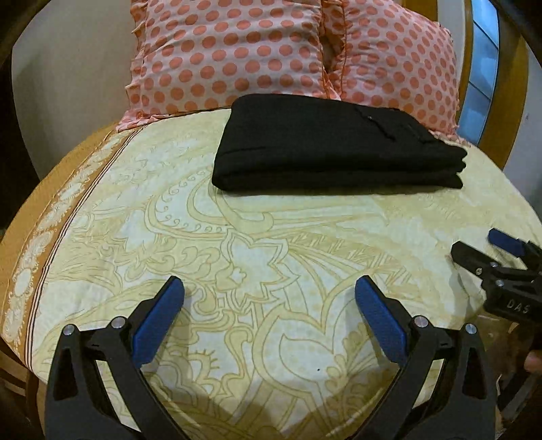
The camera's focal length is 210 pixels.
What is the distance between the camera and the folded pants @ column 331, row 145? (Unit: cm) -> 18.4 cm.
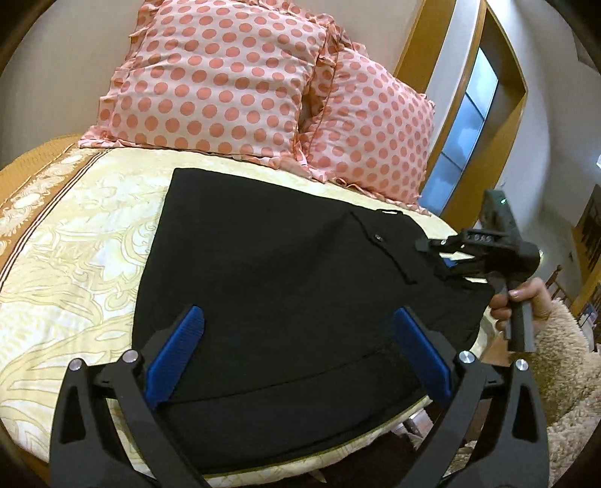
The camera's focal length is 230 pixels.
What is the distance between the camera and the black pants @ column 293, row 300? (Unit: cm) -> 14.7 cm.
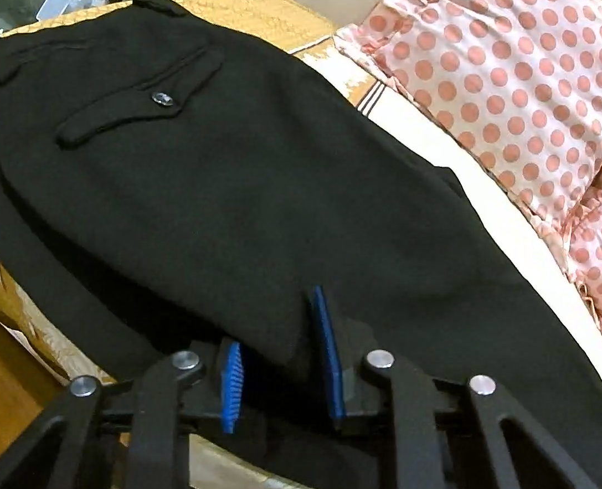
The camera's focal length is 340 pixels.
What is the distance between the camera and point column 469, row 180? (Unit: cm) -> 38.8 cm.
